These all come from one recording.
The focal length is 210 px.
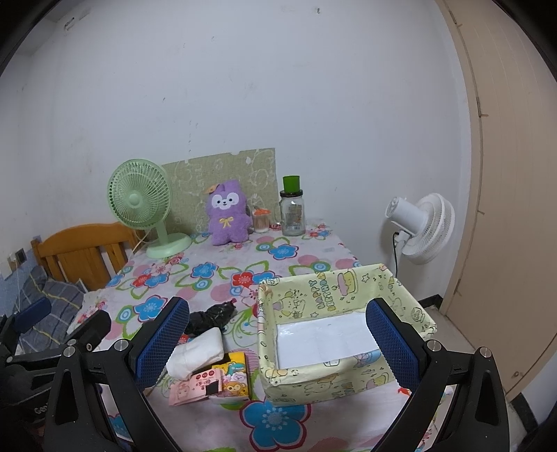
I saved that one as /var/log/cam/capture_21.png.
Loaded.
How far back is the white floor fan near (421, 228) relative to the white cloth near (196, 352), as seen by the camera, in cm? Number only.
41.9
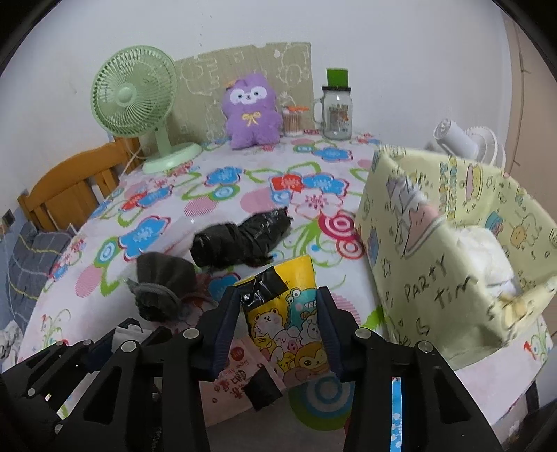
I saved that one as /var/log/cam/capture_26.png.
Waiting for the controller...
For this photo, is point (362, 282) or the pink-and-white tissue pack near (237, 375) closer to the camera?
pink-and-white tissue pack near (237, 375)
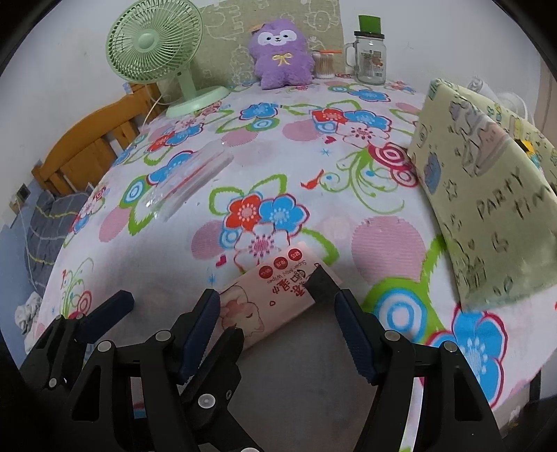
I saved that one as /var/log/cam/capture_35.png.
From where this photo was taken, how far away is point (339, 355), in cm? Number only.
10.4
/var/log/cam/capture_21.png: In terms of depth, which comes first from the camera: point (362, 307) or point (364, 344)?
point (364, 344)
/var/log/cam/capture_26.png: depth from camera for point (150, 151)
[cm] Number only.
57.4
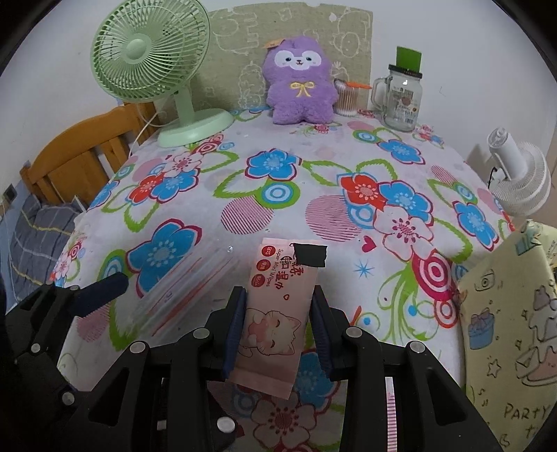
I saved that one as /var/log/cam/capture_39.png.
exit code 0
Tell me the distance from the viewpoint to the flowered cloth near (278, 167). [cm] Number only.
26.8
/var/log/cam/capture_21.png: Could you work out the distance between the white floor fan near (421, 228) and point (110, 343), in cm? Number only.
97.1
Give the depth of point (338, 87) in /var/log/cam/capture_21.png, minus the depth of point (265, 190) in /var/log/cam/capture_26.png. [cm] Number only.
32.0
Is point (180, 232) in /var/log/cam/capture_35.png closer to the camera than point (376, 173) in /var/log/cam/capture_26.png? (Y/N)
N
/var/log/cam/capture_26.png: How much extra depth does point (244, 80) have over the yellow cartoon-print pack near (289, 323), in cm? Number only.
34.9
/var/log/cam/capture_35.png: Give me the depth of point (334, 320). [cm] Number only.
11.6
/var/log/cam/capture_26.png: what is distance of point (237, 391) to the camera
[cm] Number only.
9.2
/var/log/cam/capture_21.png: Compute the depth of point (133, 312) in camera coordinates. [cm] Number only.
37.7
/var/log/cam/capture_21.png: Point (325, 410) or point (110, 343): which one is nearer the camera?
point (325, 410)
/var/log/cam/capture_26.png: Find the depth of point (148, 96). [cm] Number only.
30.2
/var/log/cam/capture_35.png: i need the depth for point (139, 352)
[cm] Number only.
6.1
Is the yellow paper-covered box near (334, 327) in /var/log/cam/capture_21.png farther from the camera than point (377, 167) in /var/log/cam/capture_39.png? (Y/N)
Y
